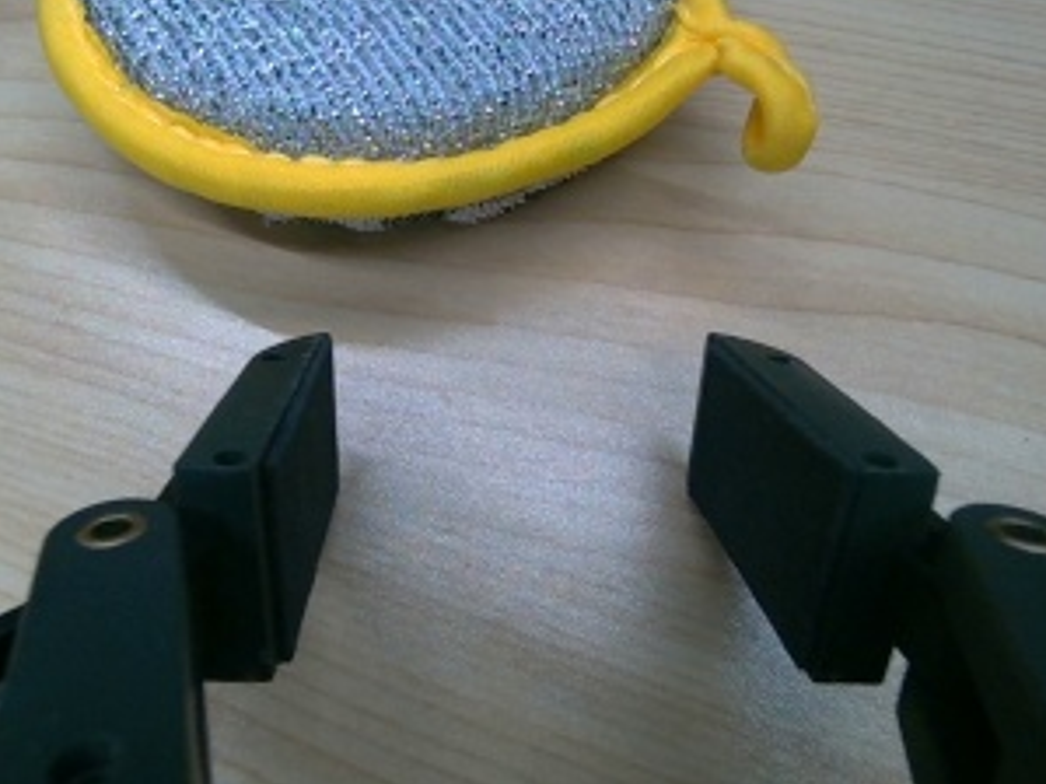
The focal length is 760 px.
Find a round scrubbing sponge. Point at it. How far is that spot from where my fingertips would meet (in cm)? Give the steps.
Where the fingertips would meet: pixel (513, 411), depth ≈ 11.2 cm
Round scrubbing sponge: pixel (348, 82), depth ≈ 10.9 cm
Ahead = object depth − fingertip depth = 10.9 − 11.2 = -0.3 cm
Right of the fingertips ≈ -2.4 cm
Down from the fingertips ≈ -4.8 cm
Total distance = √(ahead² + right² + down²) = √((-0.3)² + (-2.4)² + (-4.8)²) = 5.4 cm
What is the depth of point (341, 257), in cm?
13.0
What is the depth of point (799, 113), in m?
0.11
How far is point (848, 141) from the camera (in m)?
0.14
